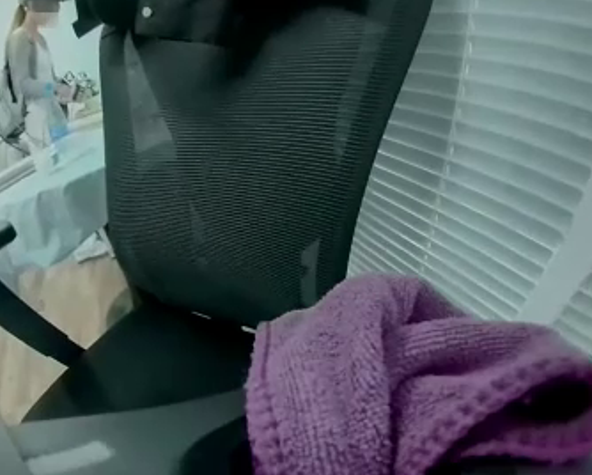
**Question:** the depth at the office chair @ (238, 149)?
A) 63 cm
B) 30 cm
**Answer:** B

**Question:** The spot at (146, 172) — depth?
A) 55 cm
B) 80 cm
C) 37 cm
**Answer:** C

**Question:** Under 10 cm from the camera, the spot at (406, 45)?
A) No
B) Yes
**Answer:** A

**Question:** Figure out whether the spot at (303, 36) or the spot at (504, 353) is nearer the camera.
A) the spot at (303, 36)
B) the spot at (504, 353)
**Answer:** B

